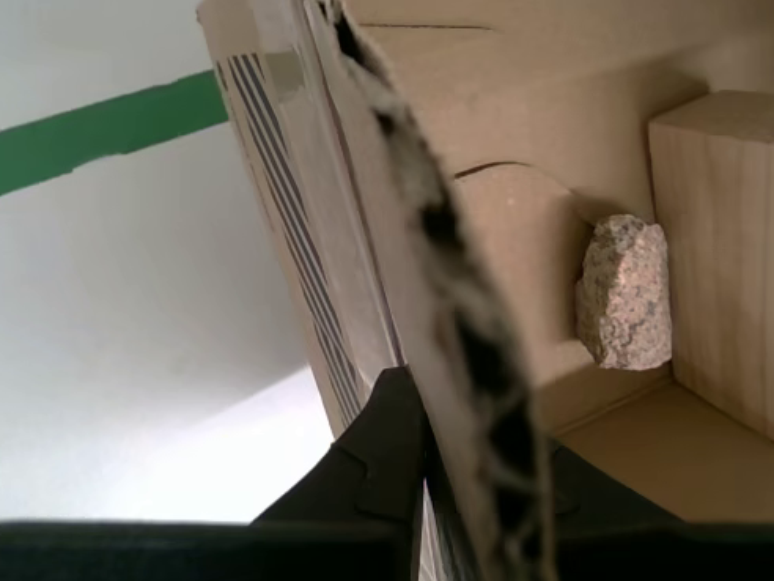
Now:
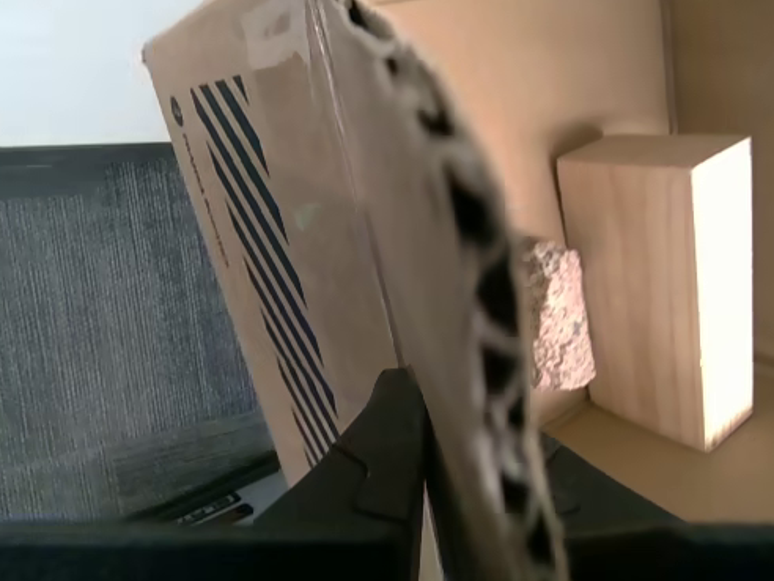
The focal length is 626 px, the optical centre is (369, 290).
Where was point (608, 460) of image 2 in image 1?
[674, 446]
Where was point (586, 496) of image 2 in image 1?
on the gripper
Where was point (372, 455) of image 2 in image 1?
on the gripper
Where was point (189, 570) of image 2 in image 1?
on the gripper
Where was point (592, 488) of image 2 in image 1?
on the gripper
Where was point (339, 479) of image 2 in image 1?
on the gripper
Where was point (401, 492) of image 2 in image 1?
on the gripper
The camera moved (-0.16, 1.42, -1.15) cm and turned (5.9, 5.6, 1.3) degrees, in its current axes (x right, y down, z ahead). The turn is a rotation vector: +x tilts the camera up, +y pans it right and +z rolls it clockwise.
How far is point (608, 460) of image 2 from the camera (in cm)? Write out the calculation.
In image 1: (674, 446)
Lens distortion: small
With the camera's turn undone = (674, 446) rotated by (-5.9, -5.6, -1.3) degrees = (613, 502)
Disparity in y = 502 − 460 = 42 px
Pixels from centre = 502 − 290 = 212 px
Depth = (focal length × move down − pixels from centre × move ahead) ÷ disparity = (626 × 1.42 − 212 × (-1.15)) ÷ 42 = (888.92 − (-243.8)) ÷ 42 = 1132.72 ÷ 42 = 27.0 cm
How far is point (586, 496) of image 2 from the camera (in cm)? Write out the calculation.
In image 1: it moves with the camera, so can't triangulate
Depth by eye ≈ 6.2 cm
